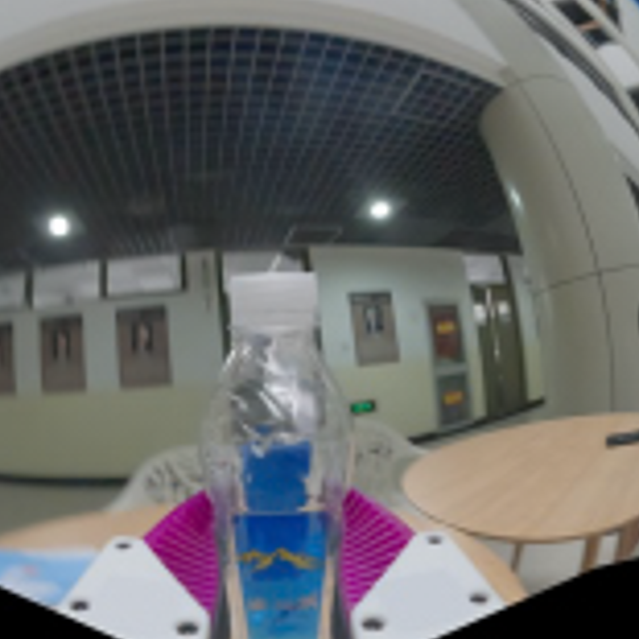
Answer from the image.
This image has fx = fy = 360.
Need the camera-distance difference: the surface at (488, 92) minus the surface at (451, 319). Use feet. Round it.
-12 feet

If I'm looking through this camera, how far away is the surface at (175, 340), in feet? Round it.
13 feet

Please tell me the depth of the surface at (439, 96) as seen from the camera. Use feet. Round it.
6 feet

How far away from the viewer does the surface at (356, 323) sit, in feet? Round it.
16 feet

